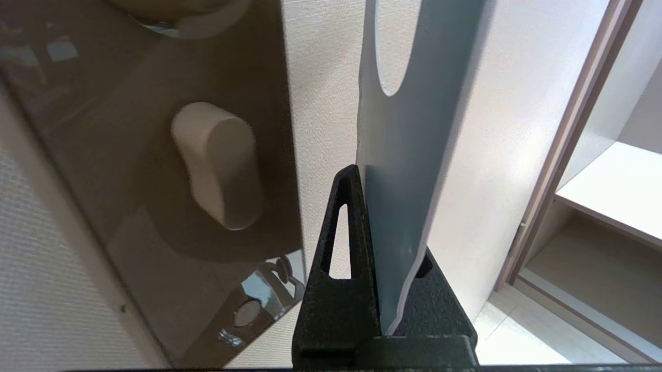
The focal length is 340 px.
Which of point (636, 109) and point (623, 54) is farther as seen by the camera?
point (636, 109)

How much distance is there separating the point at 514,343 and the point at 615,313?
0.31 m

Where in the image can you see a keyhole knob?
(217,162)

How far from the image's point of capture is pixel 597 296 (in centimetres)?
105.4

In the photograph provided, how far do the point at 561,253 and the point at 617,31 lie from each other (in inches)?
29.75

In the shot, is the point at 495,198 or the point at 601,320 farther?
the point at 601,320

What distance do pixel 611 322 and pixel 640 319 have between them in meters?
0.09

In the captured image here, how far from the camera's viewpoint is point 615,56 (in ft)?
2.50

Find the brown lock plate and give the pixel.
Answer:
(129, 155)

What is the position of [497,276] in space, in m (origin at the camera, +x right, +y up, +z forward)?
(0.538, -0.277, 1.103)

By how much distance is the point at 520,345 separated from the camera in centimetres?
100.9

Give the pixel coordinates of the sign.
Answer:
(414, 155)

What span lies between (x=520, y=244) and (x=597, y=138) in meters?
0.38

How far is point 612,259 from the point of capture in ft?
3.79

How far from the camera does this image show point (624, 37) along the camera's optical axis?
74.4 centimetres

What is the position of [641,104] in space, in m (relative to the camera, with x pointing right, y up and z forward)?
(1.025, 0.293, 1.111)

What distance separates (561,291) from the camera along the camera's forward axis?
42.36 inches

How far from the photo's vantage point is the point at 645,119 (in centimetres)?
111.6

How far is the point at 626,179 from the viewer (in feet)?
3.29

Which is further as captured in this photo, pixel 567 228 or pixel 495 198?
pixel 567 228
